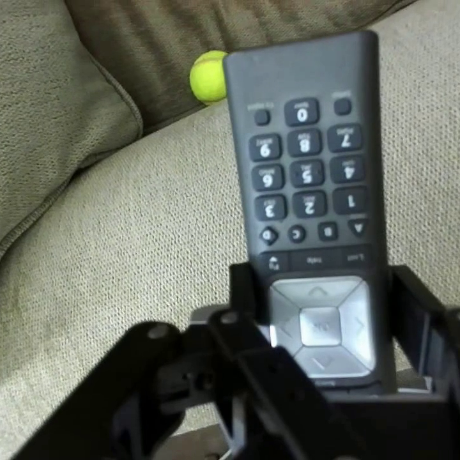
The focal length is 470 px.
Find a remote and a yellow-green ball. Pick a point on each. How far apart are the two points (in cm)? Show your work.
Remote: pixel (302, 84), depth ≈ 14.4 cm
Yellow-green ball: pixel (209, 90), depth ≈ 53.7 cm
Offset across the image ≈ 12.8 cm
Depth offset = 53.7 - 14.4 = 39.3 cm
Straight-line distance = √(offset across the image² + depth offset²) = √(12.8² + 39.3²) = 41.3 cm
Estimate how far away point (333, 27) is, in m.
0.552
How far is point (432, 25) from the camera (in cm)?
35.6
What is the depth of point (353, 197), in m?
0.144
